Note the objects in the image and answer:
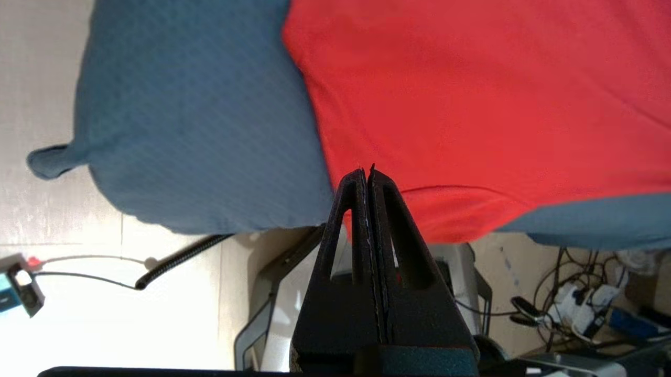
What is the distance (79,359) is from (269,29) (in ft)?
2.79

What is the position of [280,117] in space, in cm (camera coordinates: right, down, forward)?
(-3.5, -4.9, 22.3)

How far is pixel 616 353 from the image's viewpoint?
461 mm

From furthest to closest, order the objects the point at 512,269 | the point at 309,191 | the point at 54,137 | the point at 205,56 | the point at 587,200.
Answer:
the point at 512,269, the point at 54,137, the point at 587,200, the point at 309,191, the point at 205,56

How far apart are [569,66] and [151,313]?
0.84m

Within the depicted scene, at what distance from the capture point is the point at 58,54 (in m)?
0.63

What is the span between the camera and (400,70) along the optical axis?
23.1 centimetres

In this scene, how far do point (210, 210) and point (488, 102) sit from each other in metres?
0.23

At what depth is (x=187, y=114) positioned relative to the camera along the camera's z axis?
8.37 inches

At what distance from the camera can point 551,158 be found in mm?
297

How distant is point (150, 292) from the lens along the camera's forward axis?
73.5 cm

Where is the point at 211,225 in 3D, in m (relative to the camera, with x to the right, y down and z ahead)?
(-0.100, 0.027, 0.280)

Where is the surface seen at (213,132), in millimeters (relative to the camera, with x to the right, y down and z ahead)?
(-78, -39, 219)

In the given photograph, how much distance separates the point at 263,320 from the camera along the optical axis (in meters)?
0.62

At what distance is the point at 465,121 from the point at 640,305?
1.42 metres

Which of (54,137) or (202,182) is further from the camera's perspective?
(54,137)

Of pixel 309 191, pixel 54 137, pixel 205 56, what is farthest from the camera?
pixel 54 137

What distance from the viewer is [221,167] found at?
231 millimetres

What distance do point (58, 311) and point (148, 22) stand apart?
74.4cm

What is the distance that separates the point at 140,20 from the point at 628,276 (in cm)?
159.4

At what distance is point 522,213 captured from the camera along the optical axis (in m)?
0.32

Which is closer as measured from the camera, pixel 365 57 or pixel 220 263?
pixel 365 57

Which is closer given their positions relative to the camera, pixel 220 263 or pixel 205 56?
pixel 205 56
